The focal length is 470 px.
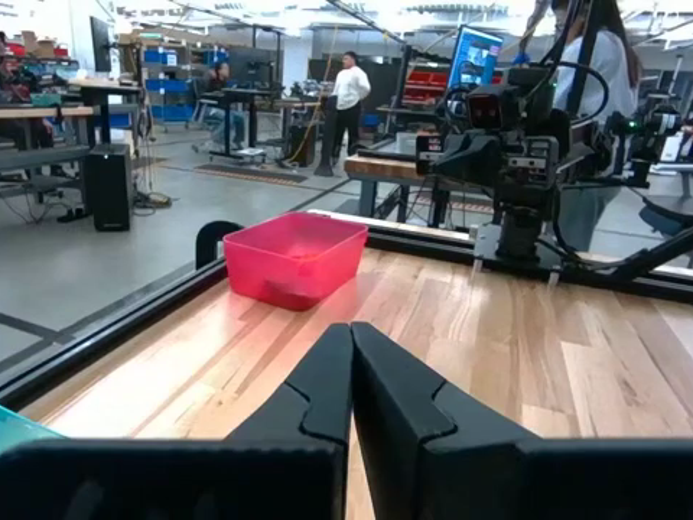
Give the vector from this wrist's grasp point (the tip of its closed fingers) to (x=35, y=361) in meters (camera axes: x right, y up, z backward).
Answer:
(-0.265, -0.066, -0.264)

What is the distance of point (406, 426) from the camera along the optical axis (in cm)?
6.5

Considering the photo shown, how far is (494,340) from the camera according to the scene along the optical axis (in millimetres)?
522

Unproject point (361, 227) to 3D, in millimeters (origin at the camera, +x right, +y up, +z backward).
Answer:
(20, 45, -663)

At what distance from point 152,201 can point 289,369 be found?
3.971m

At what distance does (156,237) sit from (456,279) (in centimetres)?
304.5

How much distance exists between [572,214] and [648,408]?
141.2 cm

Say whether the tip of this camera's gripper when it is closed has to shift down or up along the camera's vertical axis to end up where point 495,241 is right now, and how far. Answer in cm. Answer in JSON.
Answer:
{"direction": "up", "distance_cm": 4.9}

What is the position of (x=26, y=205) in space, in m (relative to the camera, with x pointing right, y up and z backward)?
(-2.687, 0.456, -3.716)

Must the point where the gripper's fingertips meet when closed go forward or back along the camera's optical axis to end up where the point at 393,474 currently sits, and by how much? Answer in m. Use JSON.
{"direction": "back", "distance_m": 0.038}

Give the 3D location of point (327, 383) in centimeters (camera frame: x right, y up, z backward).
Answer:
(-0.3, -1.9, -7.3)

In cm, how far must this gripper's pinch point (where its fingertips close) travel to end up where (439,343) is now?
41.4

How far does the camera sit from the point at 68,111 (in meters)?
3.112

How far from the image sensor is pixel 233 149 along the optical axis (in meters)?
5.665

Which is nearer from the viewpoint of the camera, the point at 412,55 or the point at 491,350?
the point at 491,350

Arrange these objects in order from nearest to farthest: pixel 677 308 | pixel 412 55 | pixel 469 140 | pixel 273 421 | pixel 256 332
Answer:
pixel 273 421 → pixel 256 332 → pixel 469 140 → pixel 677 308 → pixel 412 55

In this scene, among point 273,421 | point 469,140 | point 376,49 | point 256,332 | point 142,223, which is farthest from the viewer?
point 376,49

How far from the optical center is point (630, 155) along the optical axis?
1.692 meters

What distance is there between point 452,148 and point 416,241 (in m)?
0.245

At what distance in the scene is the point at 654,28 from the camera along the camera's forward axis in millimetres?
4288

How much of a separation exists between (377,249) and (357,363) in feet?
2.294

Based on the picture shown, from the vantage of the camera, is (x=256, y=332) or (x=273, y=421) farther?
(x=256, y=332)

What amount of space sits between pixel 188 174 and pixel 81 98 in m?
1.643

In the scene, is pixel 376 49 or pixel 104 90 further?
pixel 376 49

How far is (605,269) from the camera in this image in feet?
2.331

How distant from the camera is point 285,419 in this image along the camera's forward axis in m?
0.061

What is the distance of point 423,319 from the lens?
553 millimetres
